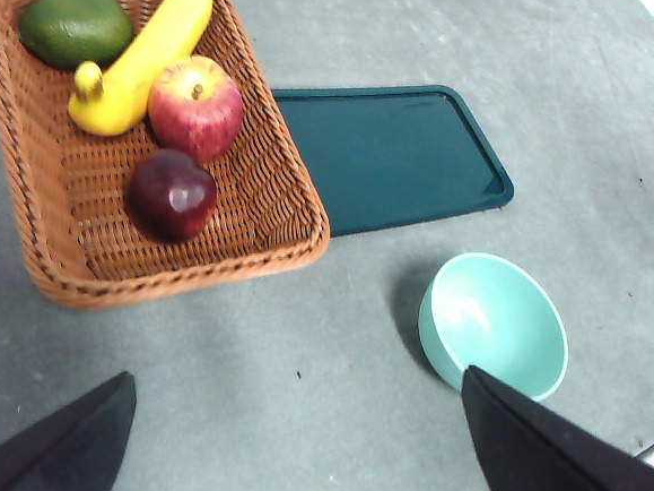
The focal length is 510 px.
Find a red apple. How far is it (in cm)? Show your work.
Pixel: (195, 101)
Edge pixels: (153, 88), (240, 126)
Apparent size = √((240 - 153)² + (126 - 88)²) = 95 px
Real size ≈ 6.6 cm
Depth = focal length · real size / apparent size = 510 · 6.6 / 95 = 35.4 cm
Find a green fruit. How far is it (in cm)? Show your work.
Pixel: (70, 27)
Edge pixels: (19, 37), (130, 20)
Apparent size = √((130 - 19)² + (37 - 20)²) = 112 px
Real size ≈ 8.3 cm
Depth = focal length · real size / apparent size = 510 · 8.3 / 112 = 37.8 cm
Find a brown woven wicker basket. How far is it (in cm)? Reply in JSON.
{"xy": [87, 258], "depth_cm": 35.3}
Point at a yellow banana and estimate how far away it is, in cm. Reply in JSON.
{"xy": [107, 103], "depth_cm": 34.5}
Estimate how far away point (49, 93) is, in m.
0.40
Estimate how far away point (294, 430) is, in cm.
35.7
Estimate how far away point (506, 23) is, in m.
0.73
